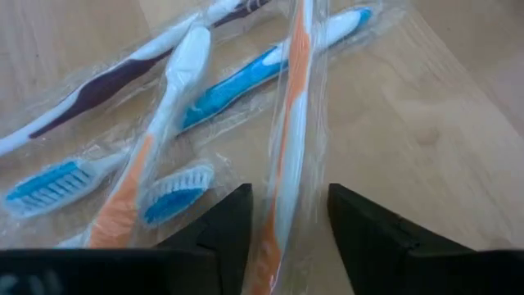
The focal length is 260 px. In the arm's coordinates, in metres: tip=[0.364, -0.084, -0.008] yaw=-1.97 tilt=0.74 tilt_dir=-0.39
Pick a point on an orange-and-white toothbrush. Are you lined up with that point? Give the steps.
Orange-and-white toothbrush: pixel (292, 123)
Where the gripper would land, going straight down: (288, 193)
Error right in the image: about 0.002 m
Error up in the image: about 0.025 m
Image right, in the arm's axes = (cos(yaw), sin(yaw)) = (cos(-1.97), sin(-1.97)) = (-0.389, -0.921)
Image up, in the arm's axes = (-sin(yaw), cos(yaw)) = (0.921, -0.389)
Move = error right * image right + error up * image up = 0.002 * (-0.389, -0.921) + 0.025 * (0.921, -0.389) = (0.022, -0.012) m
Target = tip + move = (0.364, -0.084) + (0.022, -0.012) = (0.386, -0.096) m
Distance to move = sqrt(0.022^2 + (-0.012)^2) = 0.025 m
Lined up (within 0.02 m)? 0.025 >= 0.02, so no
